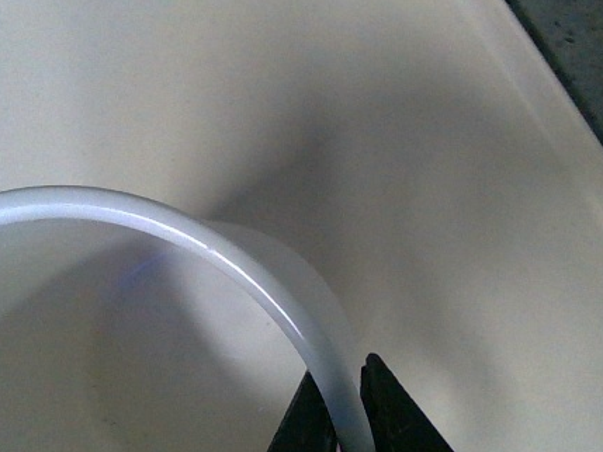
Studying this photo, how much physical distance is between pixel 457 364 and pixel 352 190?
71mm

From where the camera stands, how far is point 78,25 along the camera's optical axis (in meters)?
0.21

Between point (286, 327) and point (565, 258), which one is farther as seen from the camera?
point (565, 258)

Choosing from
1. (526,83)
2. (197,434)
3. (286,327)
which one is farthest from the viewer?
(526,83)

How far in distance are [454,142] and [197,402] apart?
0.415 feet

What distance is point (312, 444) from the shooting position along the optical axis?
0.07 meters

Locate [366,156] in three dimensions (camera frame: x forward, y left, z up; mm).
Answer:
(200, -23, 25)

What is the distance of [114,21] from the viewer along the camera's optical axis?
21.0 cm

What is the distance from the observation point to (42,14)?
0.693 ft

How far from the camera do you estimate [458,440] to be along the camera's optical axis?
0.19 m

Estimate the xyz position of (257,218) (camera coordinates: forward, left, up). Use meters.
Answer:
(0.199, 0.015, 0.003)

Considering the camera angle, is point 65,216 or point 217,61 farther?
point 217,61

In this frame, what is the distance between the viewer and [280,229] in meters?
0.20

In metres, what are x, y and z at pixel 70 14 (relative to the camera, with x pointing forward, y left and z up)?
(0.211, 0.086, 0.079)

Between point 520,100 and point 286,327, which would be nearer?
point 286,327

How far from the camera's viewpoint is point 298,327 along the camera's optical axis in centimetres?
8.0

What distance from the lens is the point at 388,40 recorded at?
20.6 cm

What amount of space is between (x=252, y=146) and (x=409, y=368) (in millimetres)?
96

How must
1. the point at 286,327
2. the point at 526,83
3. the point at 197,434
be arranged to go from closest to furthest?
the point at 286,327 < the point at 197,434 < the point at 526,83

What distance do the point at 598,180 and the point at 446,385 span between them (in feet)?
0.29

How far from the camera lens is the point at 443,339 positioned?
192mm
